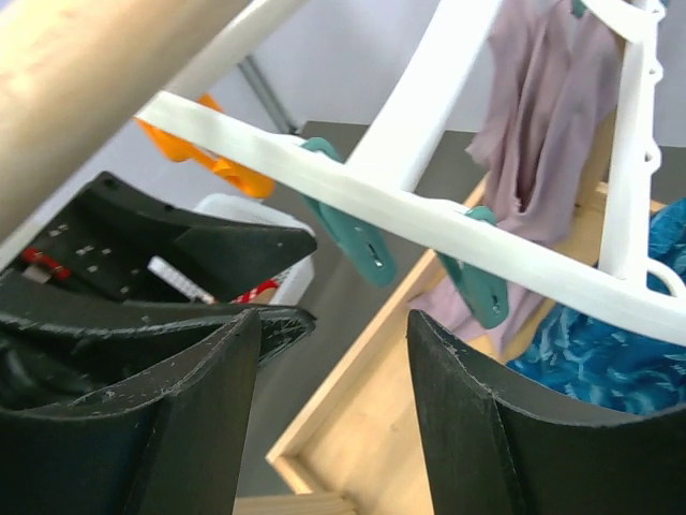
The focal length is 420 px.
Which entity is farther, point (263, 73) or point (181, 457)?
point (263, 73)

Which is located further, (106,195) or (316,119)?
(316,119)

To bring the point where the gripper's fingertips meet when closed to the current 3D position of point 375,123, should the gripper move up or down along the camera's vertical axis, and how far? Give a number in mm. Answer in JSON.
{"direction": "up", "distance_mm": 67}

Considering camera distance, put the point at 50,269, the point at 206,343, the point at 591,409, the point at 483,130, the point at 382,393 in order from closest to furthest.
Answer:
1. the point at 591,409
2. the point at 206,343
3. the point at 50,269
4. the point at 483,130
5. the point at 382,393

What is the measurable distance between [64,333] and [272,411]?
515mm

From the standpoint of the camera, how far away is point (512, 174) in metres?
0.466

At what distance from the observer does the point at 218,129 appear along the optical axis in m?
0.128

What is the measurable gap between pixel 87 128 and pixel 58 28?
19 mm

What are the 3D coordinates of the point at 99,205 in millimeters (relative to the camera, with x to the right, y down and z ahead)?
(-126, -29, 215)

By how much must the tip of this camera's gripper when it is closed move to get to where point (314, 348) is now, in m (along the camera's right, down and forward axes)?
(-0.041, 0.116, 0.508)

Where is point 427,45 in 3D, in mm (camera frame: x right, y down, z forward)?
(32, -82, 159)

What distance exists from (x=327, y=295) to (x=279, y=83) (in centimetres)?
45.4

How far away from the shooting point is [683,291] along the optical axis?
0.121 meters

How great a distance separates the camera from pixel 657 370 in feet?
1.040

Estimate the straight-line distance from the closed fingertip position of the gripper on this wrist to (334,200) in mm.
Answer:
46

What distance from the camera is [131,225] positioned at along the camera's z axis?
0.733ft

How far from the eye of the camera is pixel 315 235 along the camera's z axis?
761mm

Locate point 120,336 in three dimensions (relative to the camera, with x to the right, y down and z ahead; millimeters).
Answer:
(-87, 29, 164)

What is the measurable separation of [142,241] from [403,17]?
21.61 inches

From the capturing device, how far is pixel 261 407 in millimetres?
641

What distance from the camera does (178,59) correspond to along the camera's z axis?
0.313 ft

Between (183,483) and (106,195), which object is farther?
(106,195)

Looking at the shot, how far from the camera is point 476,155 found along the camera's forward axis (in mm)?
515

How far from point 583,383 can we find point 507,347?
0.169 meters

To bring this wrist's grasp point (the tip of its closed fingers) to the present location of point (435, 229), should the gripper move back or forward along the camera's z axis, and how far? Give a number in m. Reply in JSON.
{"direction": "back", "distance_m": 0.030}

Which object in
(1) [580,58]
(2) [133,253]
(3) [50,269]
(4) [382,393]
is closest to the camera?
(3) [50,269]

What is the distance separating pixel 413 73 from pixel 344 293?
0.545 metres
